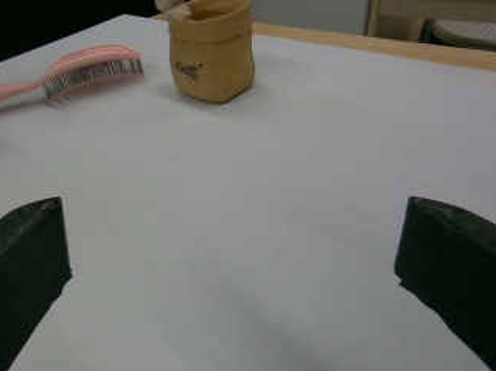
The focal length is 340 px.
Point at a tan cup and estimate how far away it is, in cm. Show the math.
Pixel: (213, 65)
Opposite edges: (169, 52), (250, 49)
Size in pixels = √((250 − 169)² + (52 − 49)²) = 81 px
Real size ≈ 7.6 cm
Depth = focal length × real size / size in pixels = 340 × 7.6 / 81 = 31.9 cm
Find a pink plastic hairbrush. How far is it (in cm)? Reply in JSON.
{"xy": [98, 64], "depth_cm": 39.4}
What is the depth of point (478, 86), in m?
0.28
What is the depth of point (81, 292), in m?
0.19
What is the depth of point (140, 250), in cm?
20.4
